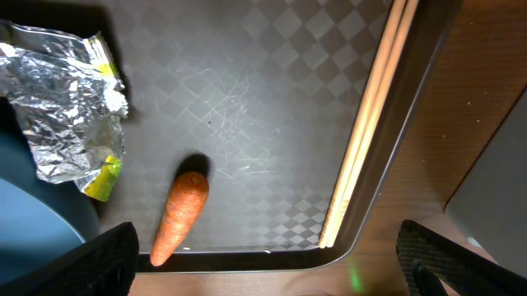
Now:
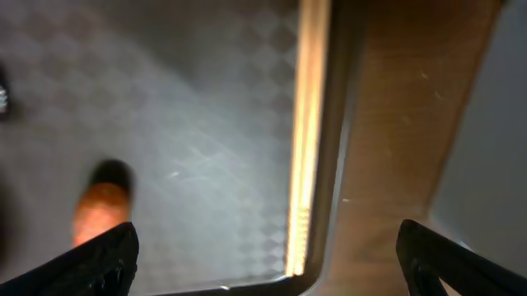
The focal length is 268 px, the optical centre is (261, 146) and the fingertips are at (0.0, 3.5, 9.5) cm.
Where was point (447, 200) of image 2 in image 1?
[464, 201]
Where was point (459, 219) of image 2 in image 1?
[473, 219]
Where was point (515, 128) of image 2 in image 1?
out of view
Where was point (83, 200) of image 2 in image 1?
[175, 183]
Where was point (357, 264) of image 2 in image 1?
[377, 241]
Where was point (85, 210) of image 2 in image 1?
[177, 191]
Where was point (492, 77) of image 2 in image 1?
out of view
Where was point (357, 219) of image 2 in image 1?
[385, 210]
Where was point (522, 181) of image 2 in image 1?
out of view
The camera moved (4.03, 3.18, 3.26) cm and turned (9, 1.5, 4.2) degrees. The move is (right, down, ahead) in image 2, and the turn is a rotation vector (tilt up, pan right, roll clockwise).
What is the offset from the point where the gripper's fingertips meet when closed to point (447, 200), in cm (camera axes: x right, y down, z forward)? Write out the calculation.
Match in image 1: (464, 201)
Lens distortion: small
Corrected for the turn = (464, 201) rotated by (-9, -1.5, -4.2) degrees = (466, 230)
Disparity in y = 230 - 200 = 30 px
Pixels from centre = 230 - 146 = 84 px
Depth = (focal length * move down - pixels from centre * move ahead) / disparity = (268 * 3.18 - 84 * 3.26) / 30 = (852.24 - 273.84) / 30 = 578.4 / 30 = 19.3 cm
Right of the camera ≈ 13.6 cm
Down from the camera ≈ 3.9 cm
From the fingertips = (right, down, depth) - fingertips = (13.6, 3.9, 19.3) - (0.0, 3.5, 9.5) = (13.6, 0.4, 9.8) cm
Would closing now pinch that exact spot? no
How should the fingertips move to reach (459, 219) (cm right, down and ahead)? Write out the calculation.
Match in image 1: (473, 219)
Lens distortion: small
Corrected for the turn = (473, 219) rotated by (-9, -1.5, -4.2) degrees = (479, 248)
Disparity in y = 248 - 219 = 29 px
Pixels from centre = 248 - 146 = 102 px
Depth = (focal length * move down - pixels from centre * move ahead) / disparity = (268 * 3.18 - 102 * 3.26) / 29 = (852.24 - 332.52) / 29 = 519.72 / 29 = 17.9 cm
Right of the camera ≈ 13.5 cm
Down from the camera ≈ 5.0 cm
From the fingertips = (right, down, depth) - fingertips = (13.5, 5.0, 17.9) - (0.0, 3.5, 9.5) = (13.5, 1.5, 8.4) cm
Would closing now pinch that exact spot? no
